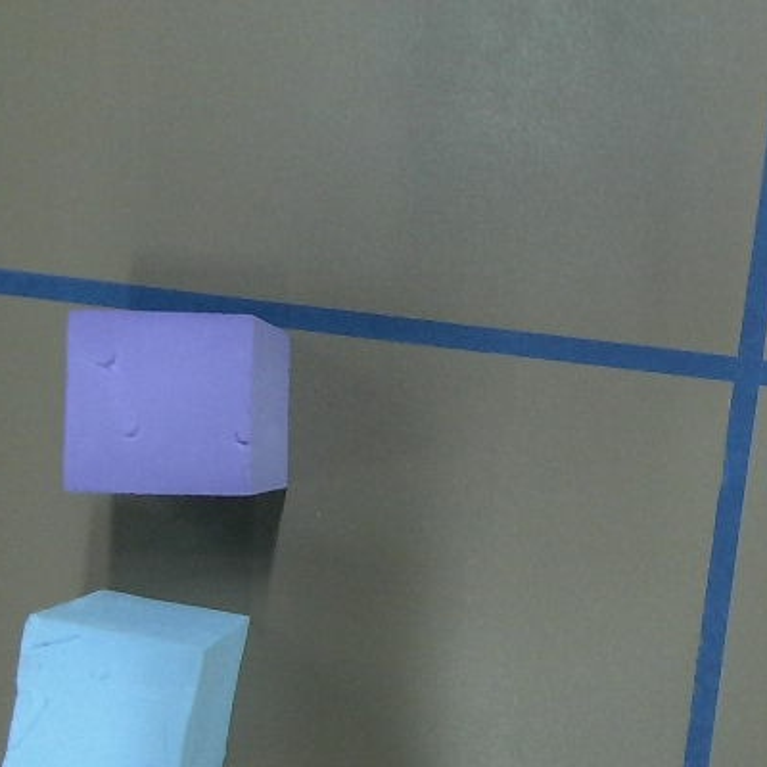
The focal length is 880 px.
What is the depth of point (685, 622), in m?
0.351
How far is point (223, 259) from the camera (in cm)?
34.8
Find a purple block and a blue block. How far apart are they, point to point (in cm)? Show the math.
Purple block: at (175, 394), depth ~ 28.9 cm
Blue block: at (125, 675), depth ~ 28.9 cm
Difference across the image ~ 9.4 cm
Depth difference = 28.9 - 28.9 = 0.0 cm
Distance = sqrt(difference across the image**2 + depth difference**2) = sqrt(9.4**2 + 0.0**2) = 9.4 cm
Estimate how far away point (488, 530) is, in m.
0.350
